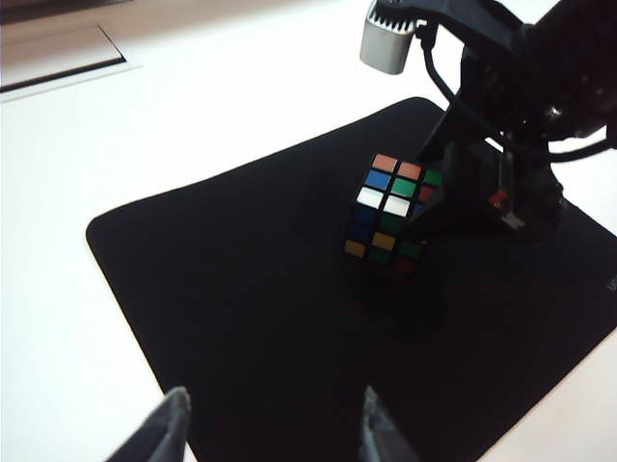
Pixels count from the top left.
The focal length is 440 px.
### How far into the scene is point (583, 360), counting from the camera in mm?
approx. 301 mm

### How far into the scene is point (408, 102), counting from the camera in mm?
approx. 478 mm

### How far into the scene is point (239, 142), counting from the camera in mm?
approx. 419 mm

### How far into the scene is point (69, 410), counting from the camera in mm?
approx. 256 mm

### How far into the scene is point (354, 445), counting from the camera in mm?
approx. 253 mm

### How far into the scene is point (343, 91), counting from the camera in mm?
approx. 487 mm

